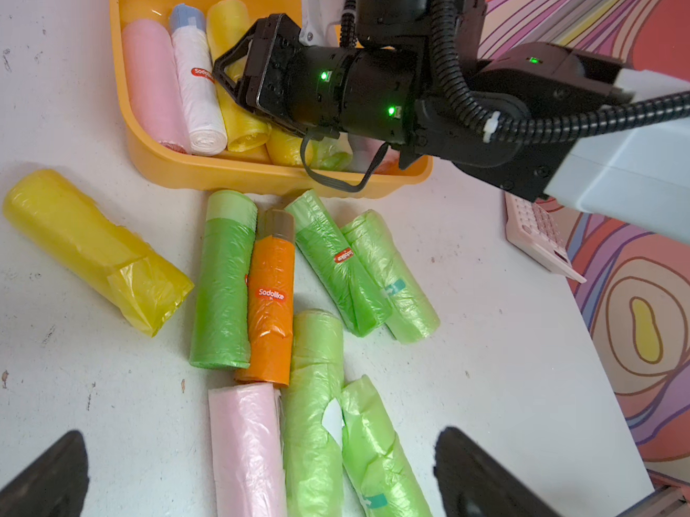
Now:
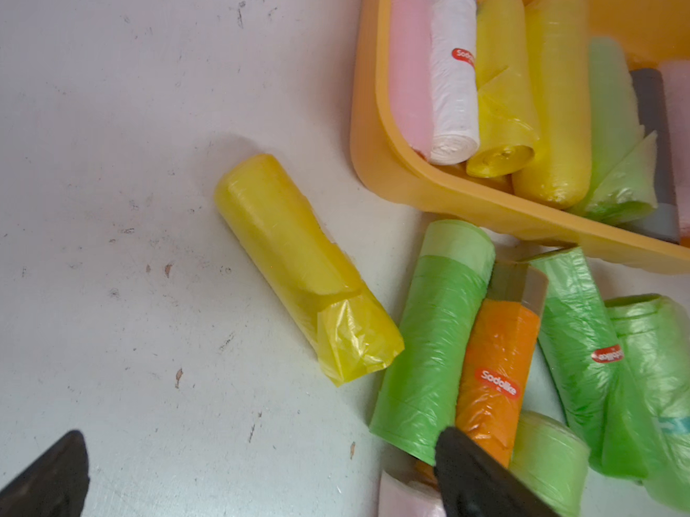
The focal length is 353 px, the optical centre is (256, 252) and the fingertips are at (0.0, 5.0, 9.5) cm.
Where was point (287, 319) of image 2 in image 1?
[102, 300]
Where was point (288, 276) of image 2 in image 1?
[83, 260]
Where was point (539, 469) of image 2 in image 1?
[308, 342]
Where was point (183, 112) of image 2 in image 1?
out of view
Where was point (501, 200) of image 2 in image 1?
[247, 167]
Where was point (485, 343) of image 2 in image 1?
[258, 270]
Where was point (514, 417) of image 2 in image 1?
[288, 314]
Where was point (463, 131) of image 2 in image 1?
[207, 126]
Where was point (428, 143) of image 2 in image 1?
[185, 139]
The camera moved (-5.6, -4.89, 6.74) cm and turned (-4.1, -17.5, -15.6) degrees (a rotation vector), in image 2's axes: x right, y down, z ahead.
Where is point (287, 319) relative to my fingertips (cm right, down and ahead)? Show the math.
Match in image 1: (102, 300)
Lens distortion: small
Corrected for the turn = (102, 300) rotated by (4.1, 17.5, 15.6) degrees = (214, 246)
Parallax in x = 214 - 287 = -73 px
Pixels from centre = 214 - 256 = -42 px
Depth = (focal length * move right - pixels from centre * move ahead) / parallax = (353 * (-5.6) - (-42) * 6.74) / (-73) = (-1976.8 - (-283.08)) / (-73) = -1693.72 / (-73) = 23.2 cm
Right of the camera: about 2.0 cm
Down from the camera: about 4.2 cm
From the fingertips = (right, down, depth) - fingertips = (2.0, 4.2, 23.2) - (0.0, 5.0, 9.5) = (2.0, -0.8, 13.7) cm
Between the fingers? no
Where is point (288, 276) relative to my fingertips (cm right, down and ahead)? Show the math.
Match in image 1: (83, 260)
Lens distortion: small
Corrected for the turn = (83, 260) rotated by (4.1, 17.5, 15.6) degrees = (208, 206)
Parallax in x = 208 - 288 = -80 px
Pixels from centre = 208 - 256 = -48 px
Depth = (focal length * move right - pixels from centre * move ahead) / parallax = (353 * (-5.6) - (-48) * 6.74) / (-80) = (-1976.8 - (-323.52)) / (-80) = -1653.28 / (-80) = 20.7 cm
Right of the camera = (x - centre x) * depth / focal length = (288 - 256) * 20.7 / 353 = 1.9 cm
Down from the camera = (y - centre y) * depth / focal length = (276 - 252) * 20.7 / 353 = 1.4 cm
From the fingertips = (right, down, depth) - fingertips = (1.9, 1.4, 20.7) - (0.0, 5.0, 9.5) = (1.9, -3.6, 11.2) cm
Between the fingers? no
